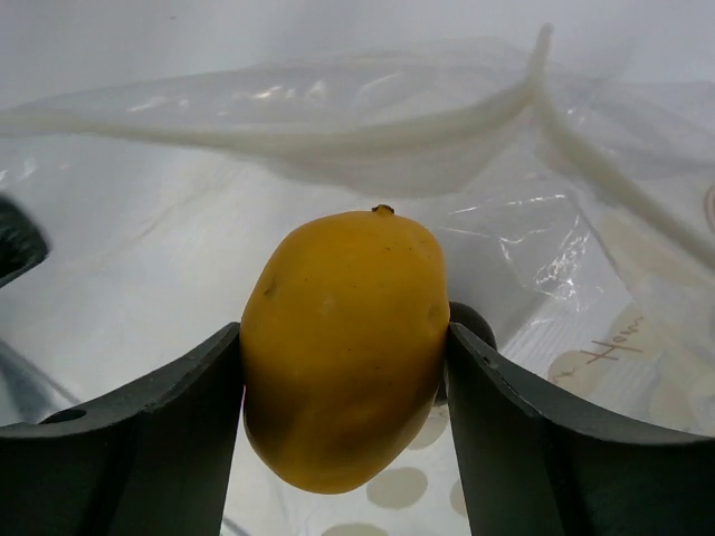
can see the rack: N
yellow lemon pixel: (x=341, y=279)
3D distance between pixel (x=561, y=261) and pixel (x=682, y=401) (inches): 4.1
